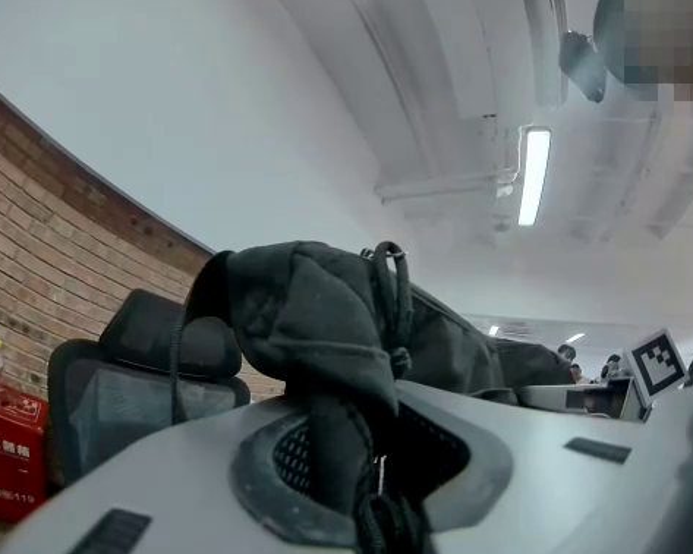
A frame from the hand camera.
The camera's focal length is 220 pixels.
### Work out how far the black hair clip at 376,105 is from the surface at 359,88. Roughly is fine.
black hair clip not found

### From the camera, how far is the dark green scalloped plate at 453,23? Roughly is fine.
not in the image

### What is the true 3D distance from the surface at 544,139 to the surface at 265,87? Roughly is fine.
182 cm

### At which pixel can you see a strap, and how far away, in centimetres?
342,384, 8 cm

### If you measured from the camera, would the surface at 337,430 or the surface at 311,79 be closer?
the surface at 337,430

